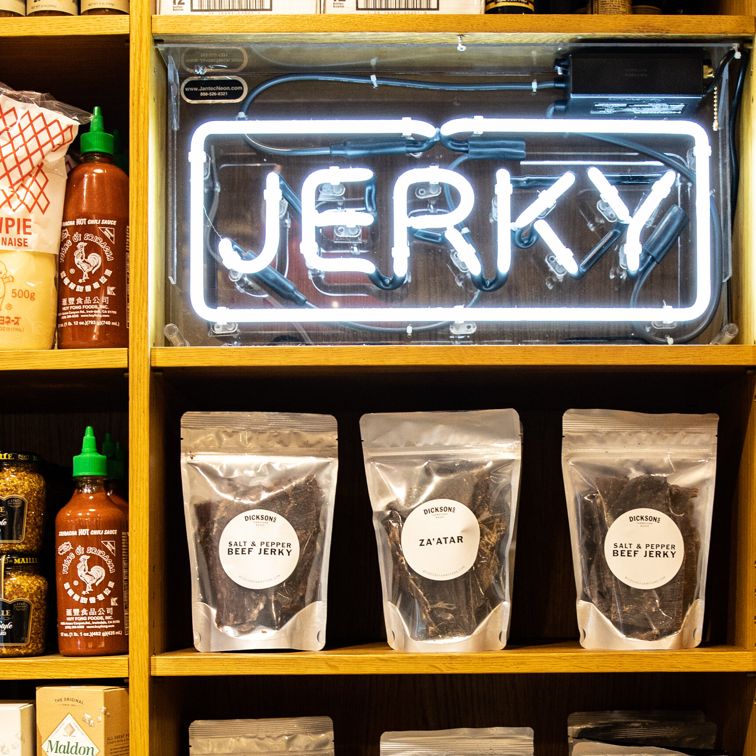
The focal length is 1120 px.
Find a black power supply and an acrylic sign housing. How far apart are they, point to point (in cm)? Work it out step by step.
Black power supply: pixel (633, 83), depth ≈ 104.8 cm
Acrylic sign housing: pixel (453, 217), depth ≈ 104.9 cm
Difference in the image plane ≈ 21.1 cm
Depth difference = 104.9 − 104.8 = 0.1 cm
Distance = √(difference in the image plane² + depth difference²) = √(21.1² + 0.1²) = 21.1 cm
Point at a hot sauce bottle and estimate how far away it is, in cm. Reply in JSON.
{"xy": [93, 249], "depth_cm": 102.8}
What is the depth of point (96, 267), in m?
1.027
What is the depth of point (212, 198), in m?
1.057
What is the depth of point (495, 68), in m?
1.081
